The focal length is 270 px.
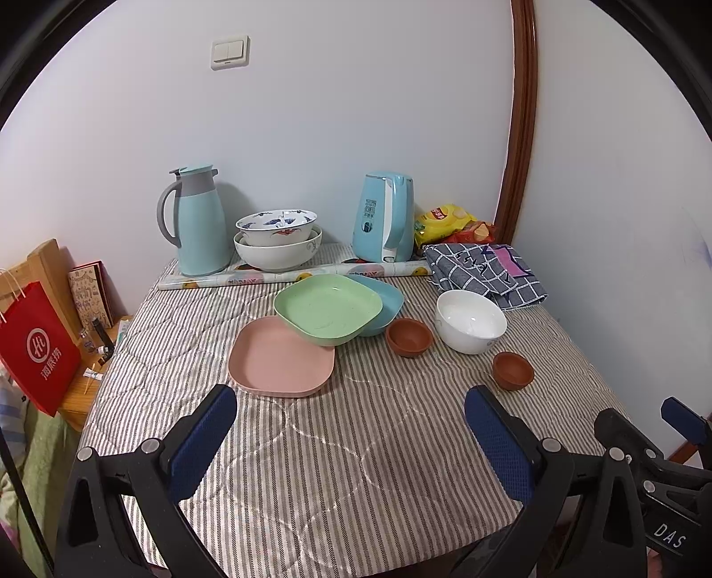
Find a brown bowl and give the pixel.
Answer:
(410, 337)

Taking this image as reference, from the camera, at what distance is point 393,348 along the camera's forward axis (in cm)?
39.2

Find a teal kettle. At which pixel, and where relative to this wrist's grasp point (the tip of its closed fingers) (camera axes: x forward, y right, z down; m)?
(386, 218), offset (0.423, 0.073, -0.225)

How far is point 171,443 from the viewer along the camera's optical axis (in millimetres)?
65

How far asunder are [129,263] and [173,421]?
2.008ft

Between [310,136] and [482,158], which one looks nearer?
[310,136]

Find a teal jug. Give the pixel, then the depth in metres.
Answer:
[198, 219], 0.485 metres

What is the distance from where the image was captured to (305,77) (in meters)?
0.465

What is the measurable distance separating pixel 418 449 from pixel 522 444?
249mm

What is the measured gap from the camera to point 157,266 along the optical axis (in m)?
0.641

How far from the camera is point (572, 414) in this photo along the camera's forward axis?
0.305 m

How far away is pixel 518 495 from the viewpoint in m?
0.058

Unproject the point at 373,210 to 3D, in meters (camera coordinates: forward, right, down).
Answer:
(0.566, 0.047, -0.214)

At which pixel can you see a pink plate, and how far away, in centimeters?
[280, 358], 38.1 centimeters

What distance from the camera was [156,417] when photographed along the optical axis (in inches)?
10.84

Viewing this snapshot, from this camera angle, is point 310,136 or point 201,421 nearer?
point 201,421

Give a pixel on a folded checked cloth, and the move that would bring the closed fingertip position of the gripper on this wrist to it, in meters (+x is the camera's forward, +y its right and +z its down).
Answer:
[484, 271], offset (0.429, 0.300, -0.118)

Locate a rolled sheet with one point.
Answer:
(289, 276)

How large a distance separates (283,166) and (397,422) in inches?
23.61

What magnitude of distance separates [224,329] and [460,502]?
42.5 cm

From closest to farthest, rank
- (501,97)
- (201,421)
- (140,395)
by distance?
(201,421) → (140,395) → (501,97)

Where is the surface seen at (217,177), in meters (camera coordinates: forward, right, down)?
(0.560, -0.331, -0.324)

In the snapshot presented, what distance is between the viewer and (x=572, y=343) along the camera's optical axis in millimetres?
443
